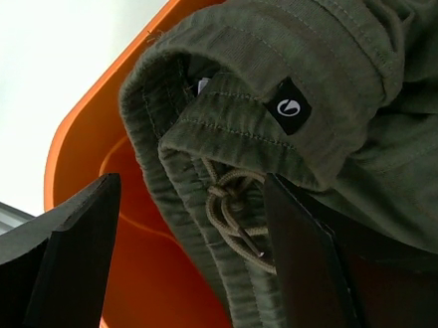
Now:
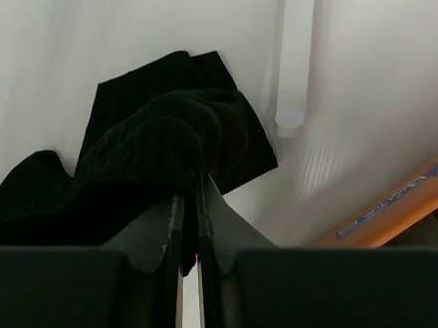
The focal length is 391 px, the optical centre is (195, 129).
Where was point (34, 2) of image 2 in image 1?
out of view
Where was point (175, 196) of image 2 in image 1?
on the gripper
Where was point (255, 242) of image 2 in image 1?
on the gripper
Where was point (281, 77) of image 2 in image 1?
out of view
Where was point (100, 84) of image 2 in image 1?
out of view
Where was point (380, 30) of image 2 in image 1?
out of view
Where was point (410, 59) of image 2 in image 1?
out of view
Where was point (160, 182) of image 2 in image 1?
on the gripper
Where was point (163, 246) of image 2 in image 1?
on the gripper
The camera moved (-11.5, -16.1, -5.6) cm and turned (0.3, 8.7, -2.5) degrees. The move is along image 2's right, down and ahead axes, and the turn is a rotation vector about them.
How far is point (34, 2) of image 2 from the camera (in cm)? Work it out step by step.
In image 1: out of view, so can't triangulate
Depth ≈ 48.7 cm
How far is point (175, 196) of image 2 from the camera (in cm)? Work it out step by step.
In image 1: it moves with the camera, so can't triangulate
Depth ≈ 11.8 cm
